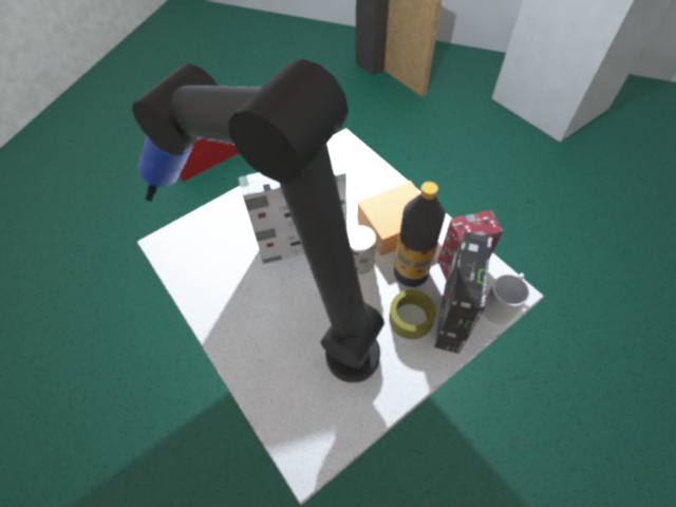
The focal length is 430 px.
Question: Which is farther out, the point at 400,297 or the box @ 464,293?
Answer: point at 400,297

Question: Which is nearest the camera out of the point at 395,298 and the point at 314,69?
Answer: point at 314,69

Question: The point at 540,428 is it farther from camera than the point at 314,296? True or false?
Answer: true

